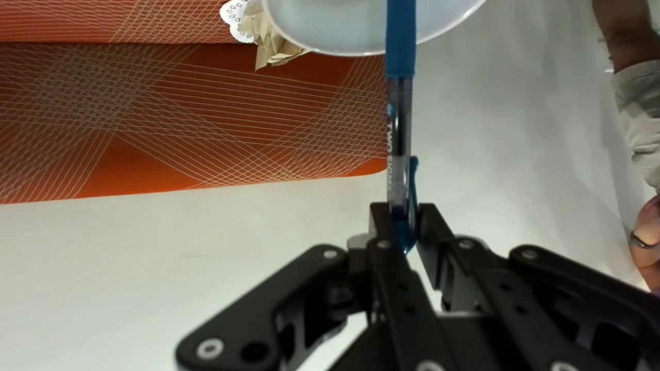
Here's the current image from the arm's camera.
Need to know if the surface at (110, 175) is further from the camera than the pen seen at (399, 119).
A: Yes B: No
Answer:
A
How much more distant than the surface at (560, 284) is the surface at (417, 204)?
A: 9.1 centimeters B: 1.5 centimeters C: 2.7 centimeters D: 5.0 centimeters
Answer:
D
Quick check: how far is the pen seen at (399, 119) from the surface at (560, 284)?
A: 13.0 centimeters B: 7.5 centimeters C: 4.3 centimeters D: 2.5 centimeters
Answer:
B
What depth does the camera see the surface at (435, 346) at?
A: 3.6 centimeters B: 7.5 centimeters C: 15.4 centimeters
Answer:
B
Measure the straight-line distance from the surface at (417, 204) to the surface at (110, 175).
A: 46.0 centimeters B: 91.7 centimeters C: 363.8 centimeters D: 182.6 centimeters
Answer:
B
